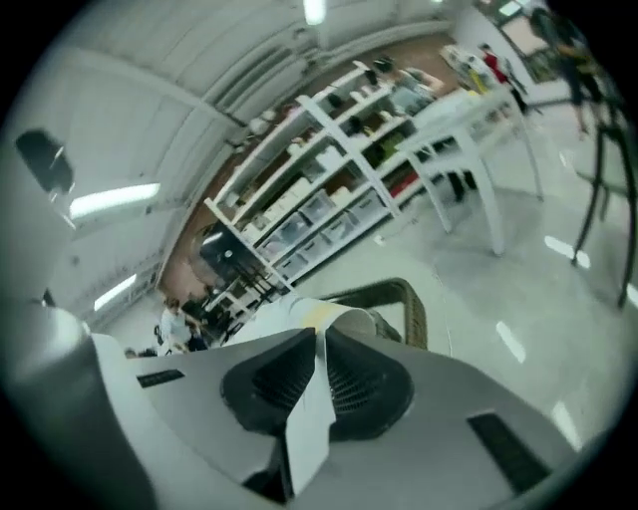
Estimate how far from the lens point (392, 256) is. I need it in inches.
approx. 54.6 inches

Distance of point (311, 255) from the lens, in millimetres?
approx. 2199 millimetres

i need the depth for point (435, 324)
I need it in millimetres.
approx. 677 millimetres

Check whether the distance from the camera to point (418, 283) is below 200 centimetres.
yep

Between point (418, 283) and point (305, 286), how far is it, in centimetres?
approx. 157.5 centimetres

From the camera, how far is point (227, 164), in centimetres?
approx. 226.1 centimetres

